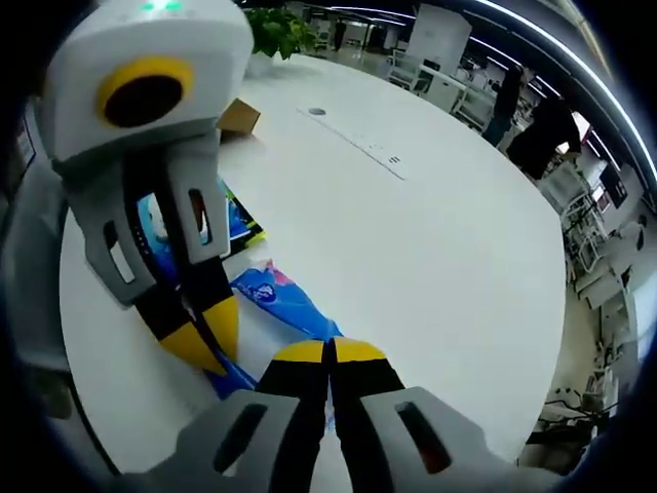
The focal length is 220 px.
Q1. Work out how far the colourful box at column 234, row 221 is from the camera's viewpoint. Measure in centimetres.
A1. 18.2 cm

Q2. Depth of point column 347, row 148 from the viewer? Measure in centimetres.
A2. 34.1 cm

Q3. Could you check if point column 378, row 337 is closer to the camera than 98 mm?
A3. no

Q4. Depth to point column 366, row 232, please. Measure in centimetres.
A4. 24.5 cm

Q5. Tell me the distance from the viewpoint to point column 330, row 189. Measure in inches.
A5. 10.9 in

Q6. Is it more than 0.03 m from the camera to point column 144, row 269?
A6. yes

